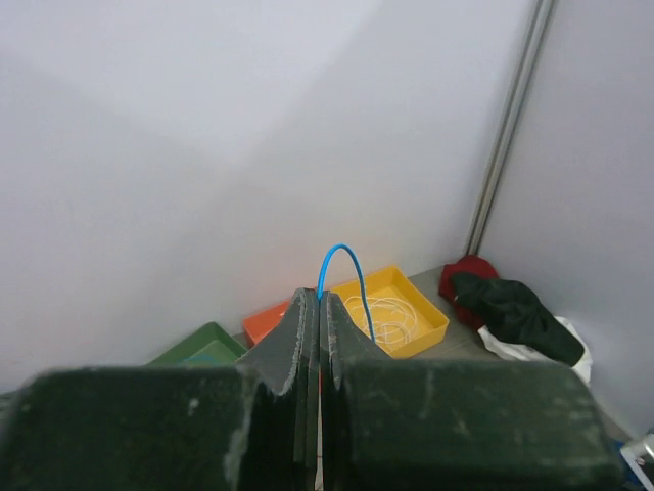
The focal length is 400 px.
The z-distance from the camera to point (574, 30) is 66.4 centimetres.
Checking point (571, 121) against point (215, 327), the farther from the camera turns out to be point (215, 327).
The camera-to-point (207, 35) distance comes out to 51.8 centimetres.
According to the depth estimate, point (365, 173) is 76.2 centimetres from the camera.
